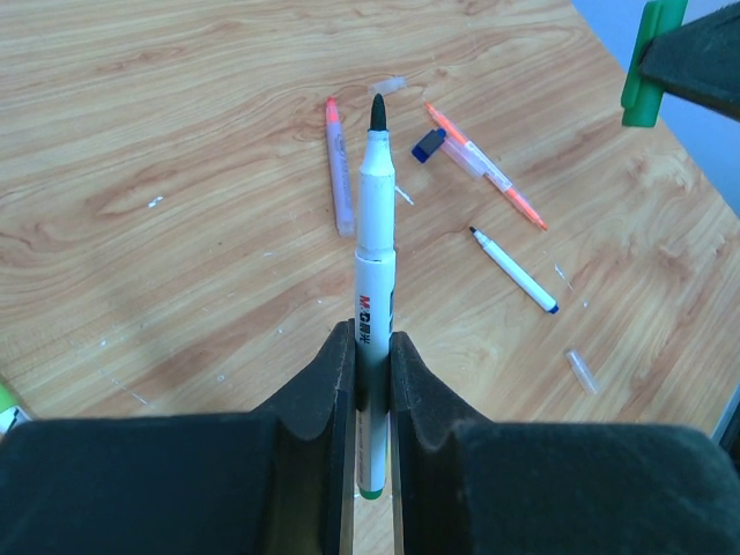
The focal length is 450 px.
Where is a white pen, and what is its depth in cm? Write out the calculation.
Pixel: (494, 251)
Edges: (470, 229), (556, 311)
Span in the image = √((556 − 470)² + (311 − 229)²) = 119 px
True span ≈ 8.6 cm
Distance from the camera = focal length × true span / span in the image = 450 × 8.6 / 119 = 32.5 cm
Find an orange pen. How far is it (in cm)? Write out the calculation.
Pixel: (494, 174)
Edges: (426, 103), (546, 229)
Span in the image = √((546 − 426)² + (229 − 103)²) = 174 px
True span ≈ 13.8 cm
Distance from the camera = focal length × true span / span in the image = 450 × 13.8 / 174 = 35.7 cm
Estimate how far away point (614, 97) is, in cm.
48.5
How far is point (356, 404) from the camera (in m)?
0.126
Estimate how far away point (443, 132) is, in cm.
34.4
